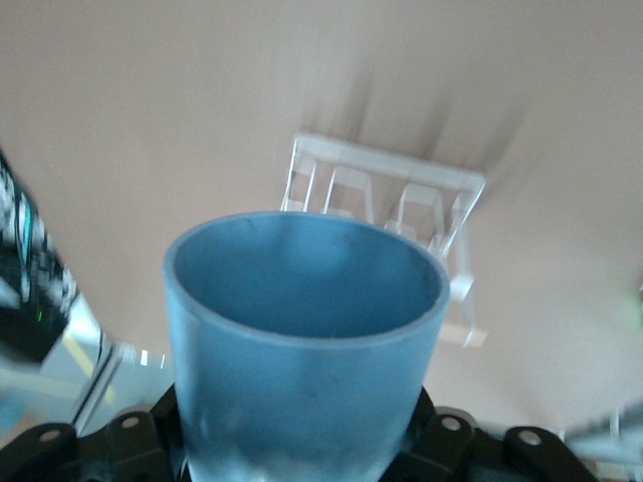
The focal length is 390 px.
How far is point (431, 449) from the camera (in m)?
0.10
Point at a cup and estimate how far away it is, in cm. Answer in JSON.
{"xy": [302, 342], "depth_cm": 8.7}
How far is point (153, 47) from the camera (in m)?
0.39
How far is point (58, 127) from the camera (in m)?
0.49
